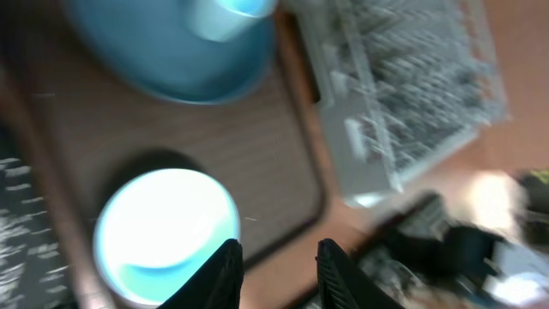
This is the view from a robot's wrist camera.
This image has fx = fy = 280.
Prompt: How far into the scene is the spot at (166, 45), counting from the camera?
Response: 12.4 inches

Prompt: How far into the scene is the spot at (203, 288), counting from the camera?
Response: 2.4 inches

Prompt: How far into the scene is the spot at (442, 187), counting from the camera?
Response: 24.9 inches

Prompt: How far into the scene is the spot at (60, 244), counting from the camera?
Response: 9.5 inches

Prompt: How far into the scene is the spot at (60, 291), counting from the camera?
Response: 9.4 inches

Prompt: How far into the scene is the spot at (362, 18), counting from the camera?
Response: 20.3 inches

Prompt: Guess how far the spot at (510, 78) is from the lens.
Response: 28.0 inches

Prompt: I'm wondering how far the spot at (60, 291) is from the spot at (510, 78).
Response: 38.3 inches

